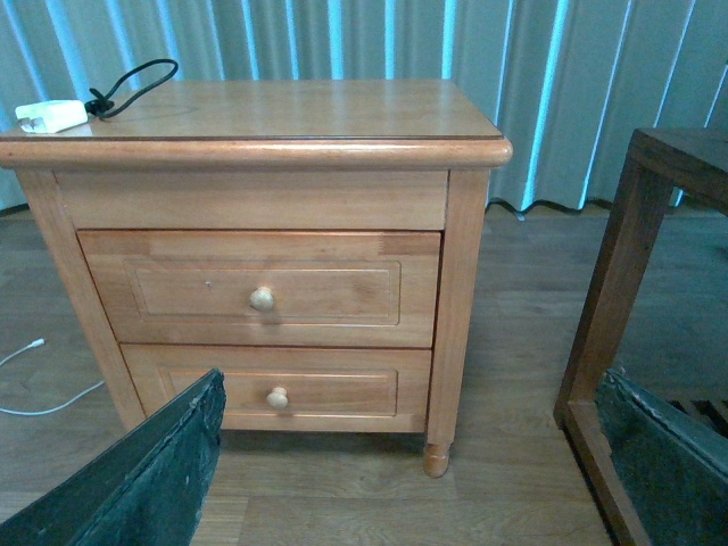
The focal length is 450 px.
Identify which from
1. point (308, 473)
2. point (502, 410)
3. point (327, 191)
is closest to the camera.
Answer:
point (327, 191)

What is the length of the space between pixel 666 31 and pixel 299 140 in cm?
113.6

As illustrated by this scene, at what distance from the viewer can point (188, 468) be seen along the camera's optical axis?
8.0cm

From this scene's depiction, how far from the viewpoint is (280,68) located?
119.3cm

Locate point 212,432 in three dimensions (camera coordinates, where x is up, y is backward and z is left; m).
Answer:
(-0.031, -0.089, 0.030)

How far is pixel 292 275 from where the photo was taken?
1.561 ft

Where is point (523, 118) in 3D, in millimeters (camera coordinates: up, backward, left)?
(441, -1242, -438)

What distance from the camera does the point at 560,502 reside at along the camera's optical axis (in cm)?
61.7

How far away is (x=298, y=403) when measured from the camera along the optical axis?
1.895ft

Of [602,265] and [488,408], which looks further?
[488,408]

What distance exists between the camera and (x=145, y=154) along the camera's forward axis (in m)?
0.40

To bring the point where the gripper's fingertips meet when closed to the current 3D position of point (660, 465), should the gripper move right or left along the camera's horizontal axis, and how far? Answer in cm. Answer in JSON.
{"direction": "right", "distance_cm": 4.3}

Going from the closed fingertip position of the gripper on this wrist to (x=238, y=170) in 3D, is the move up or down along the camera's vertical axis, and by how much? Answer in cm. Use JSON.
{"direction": "up", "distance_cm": 12.2}

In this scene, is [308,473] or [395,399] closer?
[395,399]

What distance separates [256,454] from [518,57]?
1122 mm

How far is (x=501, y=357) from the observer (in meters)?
0.87

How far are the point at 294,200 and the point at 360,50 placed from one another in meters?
0.90

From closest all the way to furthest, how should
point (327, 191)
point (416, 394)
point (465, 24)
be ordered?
point (327, 191) < point (416, 394) < point (465, 24)

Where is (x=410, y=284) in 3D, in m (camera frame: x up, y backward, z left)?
(-0.007, -0.477, -0.047)

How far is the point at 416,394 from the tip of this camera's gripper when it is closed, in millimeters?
482

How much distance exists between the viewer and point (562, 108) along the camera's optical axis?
1214 mm

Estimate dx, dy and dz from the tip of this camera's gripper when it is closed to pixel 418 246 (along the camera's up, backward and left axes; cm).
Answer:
(5.5, -35.3, -4.5)

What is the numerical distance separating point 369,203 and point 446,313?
15.2cm

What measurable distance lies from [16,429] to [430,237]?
0.77m

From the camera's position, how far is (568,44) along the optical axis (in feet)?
3.71

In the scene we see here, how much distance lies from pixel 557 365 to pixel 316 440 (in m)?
0.47

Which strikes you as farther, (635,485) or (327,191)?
(327,191)
